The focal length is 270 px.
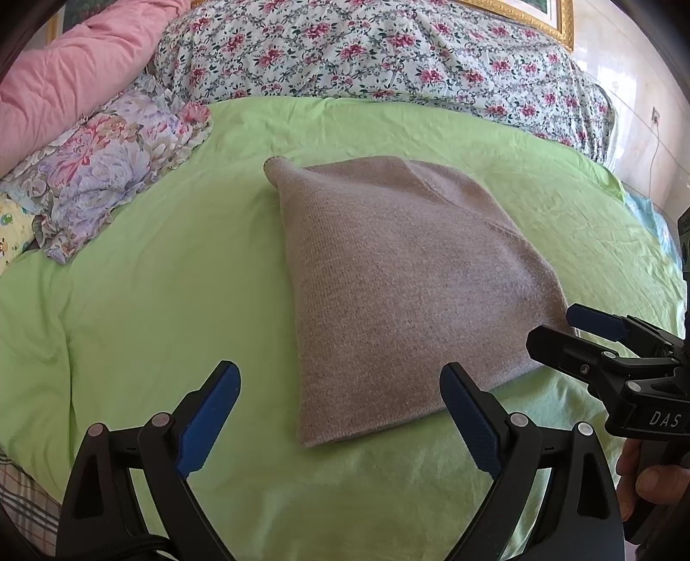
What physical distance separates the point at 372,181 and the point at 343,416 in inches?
9.60

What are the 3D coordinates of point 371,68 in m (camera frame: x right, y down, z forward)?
(0.066, -0.463, 0.412)

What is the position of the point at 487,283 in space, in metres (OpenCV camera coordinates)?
(0.112, -0.006, 0.181)

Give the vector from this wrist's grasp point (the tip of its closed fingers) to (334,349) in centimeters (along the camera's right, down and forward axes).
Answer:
(-0.2, -0.2, 1.7)

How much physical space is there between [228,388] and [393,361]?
91mm

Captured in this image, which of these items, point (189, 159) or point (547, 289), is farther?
point (189, 159)

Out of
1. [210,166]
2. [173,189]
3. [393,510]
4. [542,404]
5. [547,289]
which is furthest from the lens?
[210,166]

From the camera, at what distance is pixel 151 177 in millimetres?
389

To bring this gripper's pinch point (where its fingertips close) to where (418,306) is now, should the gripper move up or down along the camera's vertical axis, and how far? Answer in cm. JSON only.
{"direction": "up", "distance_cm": 2.5}

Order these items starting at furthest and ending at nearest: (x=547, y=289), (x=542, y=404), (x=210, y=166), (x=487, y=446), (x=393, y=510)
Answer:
(x=210, y=166)
(x=547, y=289)
(x=542, y=404)
(x=393, y=510)
(x=487, y=446)

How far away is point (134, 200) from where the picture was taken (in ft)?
1.161

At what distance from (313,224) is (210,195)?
0.246 meters

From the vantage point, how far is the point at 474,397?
8.3cm

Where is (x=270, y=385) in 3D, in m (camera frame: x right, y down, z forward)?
(-0.047, 0.064, 0.170)

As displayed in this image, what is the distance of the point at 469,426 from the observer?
0.261 feet

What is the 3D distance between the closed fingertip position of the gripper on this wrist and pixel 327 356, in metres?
0.017

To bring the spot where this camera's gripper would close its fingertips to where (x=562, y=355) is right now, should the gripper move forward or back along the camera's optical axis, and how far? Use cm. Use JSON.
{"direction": "back", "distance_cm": 3.4}

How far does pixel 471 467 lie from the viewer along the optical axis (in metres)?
0.131

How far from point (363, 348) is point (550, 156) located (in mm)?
756

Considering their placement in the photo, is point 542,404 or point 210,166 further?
point 210,166

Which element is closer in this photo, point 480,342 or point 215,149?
point 480,342

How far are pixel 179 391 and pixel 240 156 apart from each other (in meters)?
0.419

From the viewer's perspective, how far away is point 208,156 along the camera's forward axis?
43.1cm

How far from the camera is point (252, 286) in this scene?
0.749ft

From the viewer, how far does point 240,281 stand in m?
0.233

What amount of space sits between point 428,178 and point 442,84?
0.373 meters

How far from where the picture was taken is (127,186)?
34.6 cm
